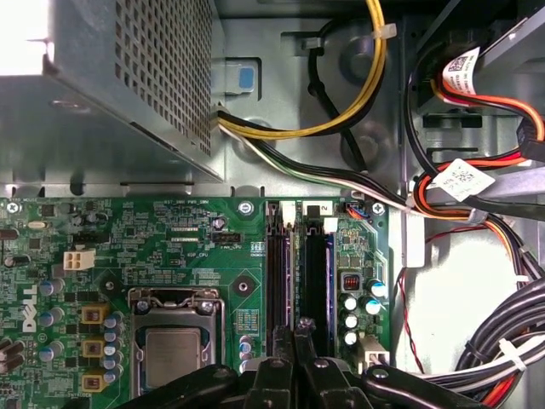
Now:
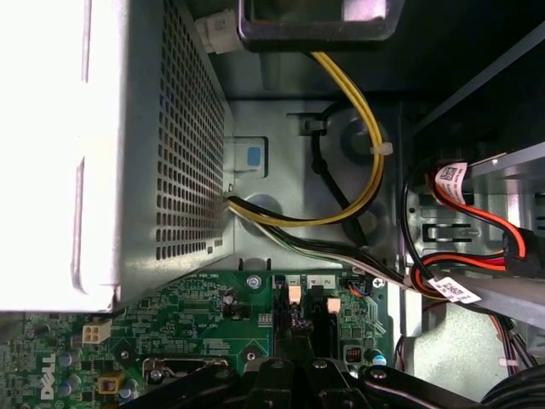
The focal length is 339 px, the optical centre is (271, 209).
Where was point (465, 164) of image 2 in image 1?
[477, 50]
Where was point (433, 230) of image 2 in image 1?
[438, 154]
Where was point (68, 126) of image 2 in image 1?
out of view
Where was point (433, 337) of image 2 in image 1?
[436, 266]
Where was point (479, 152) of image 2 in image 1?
[493, 33]
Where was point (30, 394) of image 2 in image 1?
[11, 327]
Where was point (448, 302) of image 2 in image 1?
[452, 232]
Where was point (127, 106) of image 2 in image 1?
out of view
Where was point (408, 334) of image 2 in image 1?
[409, 265]
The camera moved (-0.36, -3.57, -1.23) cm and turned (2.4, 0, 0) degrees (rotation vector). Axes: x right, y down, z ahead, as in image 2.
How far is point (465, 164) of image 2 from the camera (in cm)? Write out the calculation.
Match in image 1: (477, 50)
Lens distortion: small
With the camera's turn undone = (477, 50) rotated by (-2.4, 0, 0) degrees = (473, 67)
Shift in y = 67 − 164 = -97 px
Pixels from centre = 67 − 209 = -142 px
Depth = (focal length × move down − pixels from centre × move ahead) / shift = (339 × (-3.57) − (-142) × (-1.23)) / (-97) = (-1210.23 − 174.66) / (-97) = -1384.89 / (-97) = 14.3 cm
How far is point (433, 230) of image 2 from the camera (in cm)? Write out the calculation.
Match in image 1: (438, 154)
Lens distortion: small
With the camera's turn undone = (438, 154) rotated by (-2.4, 0, 0) degrees = (437, 168)
Shift in y = 168 − 230 = -62 px
Pixels from centre = 168 − 209 = -41 px
Depth = (focal length × move down − pixels from centre × move ahead) / shift = (339 × (-3.57) − (-41) × (-1.23)) / (-62) = (-1210.23 − 50.43) / (-62) = -1260.66 / (-62) = 20.3 cm
